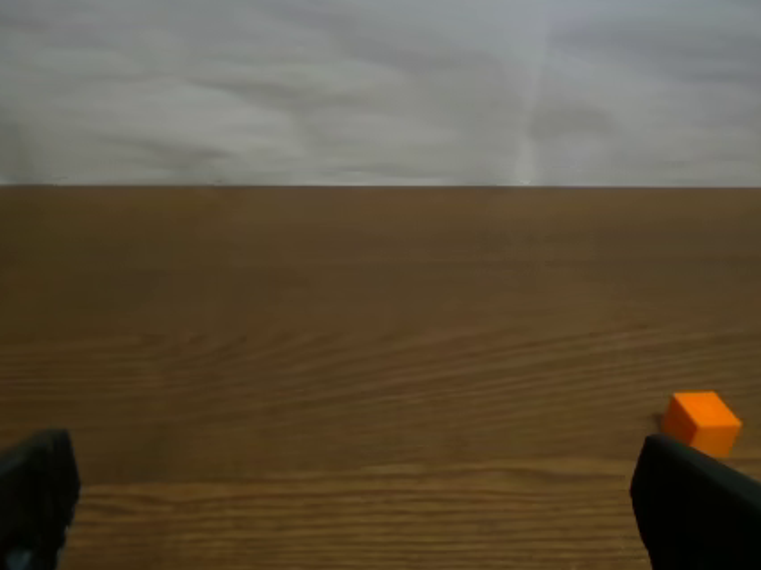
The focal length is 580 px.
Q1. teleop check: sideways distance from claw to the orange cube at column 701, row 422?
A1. About 18.2 centimeters right.

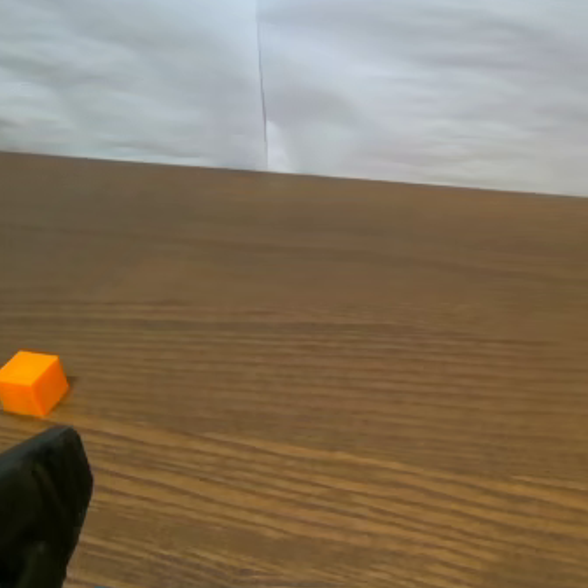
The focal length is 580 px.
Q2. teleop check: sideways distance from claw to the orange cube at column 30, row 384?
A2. About 19.7 centimeters left.

